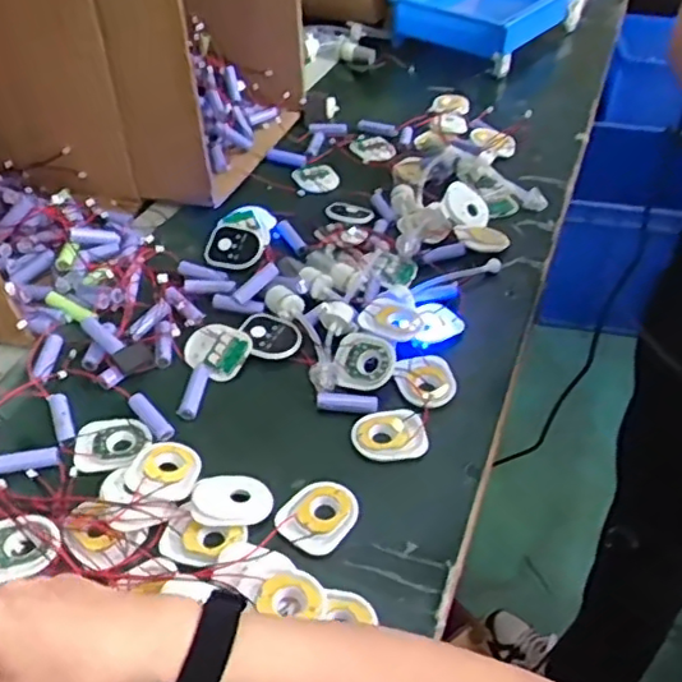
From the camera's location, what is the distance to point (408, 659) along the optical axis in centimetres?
38.6

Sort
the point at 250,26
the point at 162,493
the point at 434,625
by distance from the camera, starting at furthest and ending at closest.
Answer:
the point at 250,26 > the point at 162,493 > the point at 434,625

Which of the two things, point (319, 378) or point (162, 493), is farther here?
point (319, 378)

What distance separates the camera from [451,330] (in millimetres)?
663

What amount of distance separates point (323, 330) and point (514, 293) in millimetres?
203

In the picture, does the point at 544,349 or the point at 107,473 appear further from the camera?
the point at 544,349

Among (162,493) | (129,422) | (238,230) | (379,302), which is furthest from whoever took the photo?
(238,230)

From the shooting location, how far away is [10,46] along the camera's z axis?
28.88 inches

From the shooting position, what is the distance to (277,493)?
54.2 centimetres

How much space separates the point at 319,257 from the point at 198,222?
14.4 centimetres

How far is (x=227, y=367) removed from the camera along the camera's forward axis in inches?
24.69

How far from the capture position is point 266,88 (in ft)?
3.135

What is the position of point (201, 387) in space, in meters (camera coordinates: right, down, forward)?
(-0.118, 0.039, 0.610)

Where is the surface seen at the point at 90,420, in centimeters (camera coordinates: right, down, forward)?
(-20.4, 6.5, 58.7)

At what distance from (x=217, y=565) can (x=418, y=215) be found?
1.425 feet

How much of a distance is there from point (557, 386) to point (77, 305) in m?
0.959

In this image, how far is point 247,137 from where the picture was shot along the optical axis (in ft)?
2.877

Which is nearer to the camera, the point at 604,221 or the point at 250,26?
the point at 250,26

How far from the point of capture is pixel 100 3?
677 millimetres

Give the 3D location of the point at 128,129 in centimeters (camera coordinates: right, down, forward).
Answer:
(-22.3, -22.2, 75.8)

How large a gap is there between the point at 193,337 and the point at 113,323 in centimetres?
8.0

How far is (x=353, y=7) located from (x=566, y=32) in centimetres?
33.5

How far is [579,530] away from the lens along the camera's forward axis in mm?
1304
